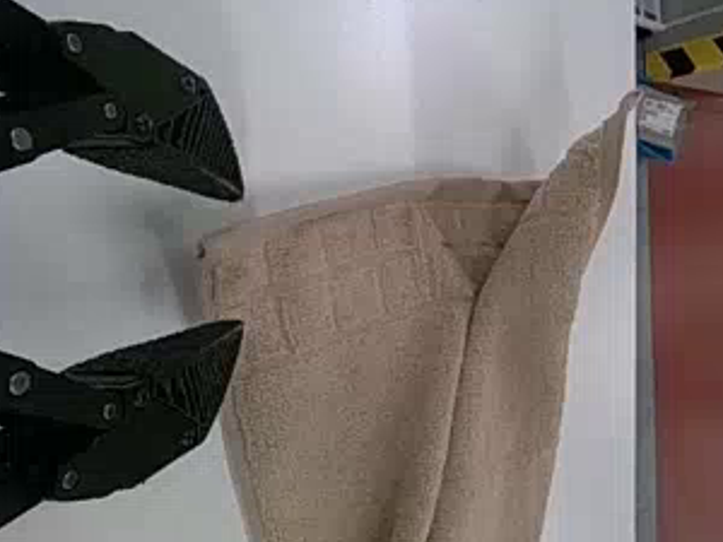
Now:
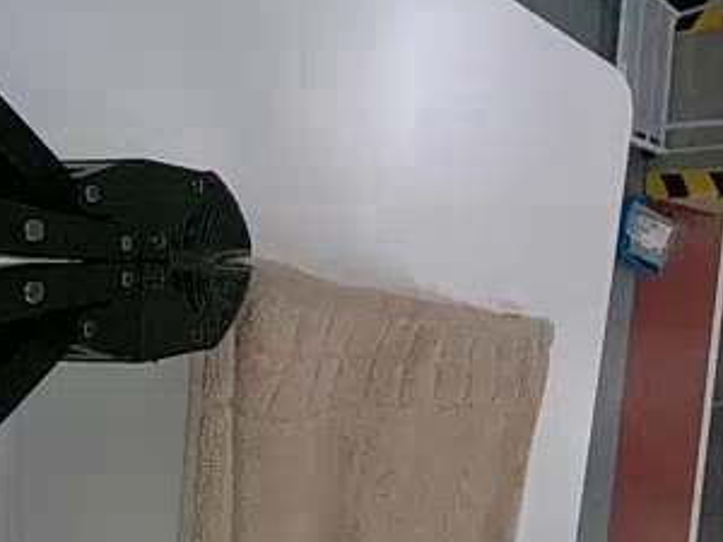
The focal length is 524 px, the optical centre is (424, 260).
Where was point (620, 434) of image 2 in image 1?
[654, 333]
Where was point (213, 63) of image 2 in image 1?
out of view
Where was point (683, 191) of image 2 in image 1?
[687, 66]
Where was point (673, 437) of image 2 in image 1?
[708, 330]
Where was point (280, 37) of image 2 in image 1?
out of view
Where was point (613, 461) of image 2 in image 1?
[650, 360]
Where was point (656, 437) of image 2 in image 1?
[691, 332]
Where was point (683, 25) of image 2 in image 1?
out of view
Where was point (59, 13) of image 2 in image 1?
out of view
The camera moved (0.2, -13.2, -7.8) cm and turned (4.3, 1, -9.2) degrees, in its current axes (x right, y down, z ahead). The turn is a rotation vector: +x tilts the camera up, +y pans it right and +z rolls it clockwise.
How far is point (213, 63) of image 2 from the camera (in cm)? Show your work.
Same point in image 1: out of view, so can't triangulate
Depth ≈ 25.6 cm
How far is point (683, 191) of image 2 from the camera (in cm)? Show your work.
Same point in image 1: (687, 66)
Lens distortion: small
Without the rotation = (687, 66) rotated by (-4.3, -1, 9.2) degrees = (694, 153)
Shift in y = 153 - 191 = -38 px
Pixels from centre = 153 - 260 = -107 px
Depth = (focal length · move down - pixels from centre · move ahead) / shift = (524 · (-13.2) - (-107) · (-7.8)) / (-38) = (-6916.8 - 834.6) / (-38) = -7751.4 / (-38) = 204.0 cm
